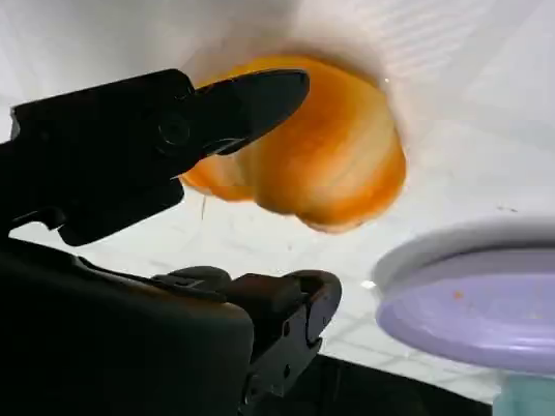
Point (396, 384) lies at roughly 86.8 cm from the camera.
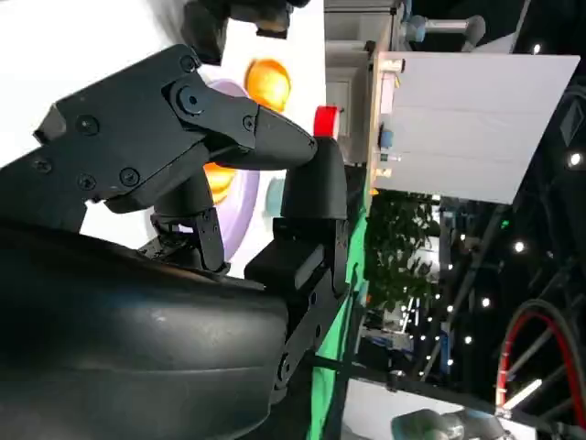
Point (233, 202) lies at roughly 44.1 cm from the camera.
